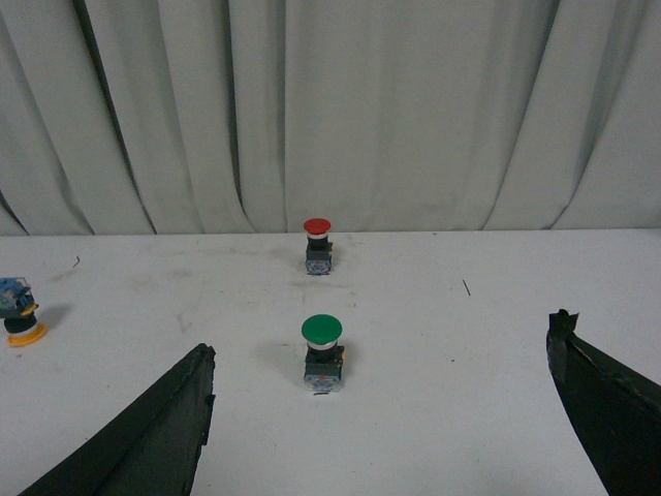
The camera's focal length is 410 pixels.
Input: Work out whether pixel x=71, y=347 or pixel x=24, y=256 is the more distant one.
Output: pixel x=24, y=256
Input: Quick one: depth of pixel x=131, y=104?
Output: roughly 22.1 inches
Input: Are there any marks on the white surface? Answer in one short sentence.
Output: Yes, it has a few small dark marks and some faint smudges.
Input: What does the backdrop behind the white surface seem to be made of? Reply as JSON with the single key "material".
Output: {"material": "fabric"}
Input: what's the real distance pixel x=131, y=104 to the green button at x=321, y=352
Output: roughly 17.2 inches
Input: Looking at this photo, is pixel x=125, y=205 or the green button at x=321, y=352 farther from where the picture was taken?
Output: pixel x=125, y=205
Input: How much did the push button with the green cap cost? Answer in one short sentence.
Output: I can't tell its price from the photo.
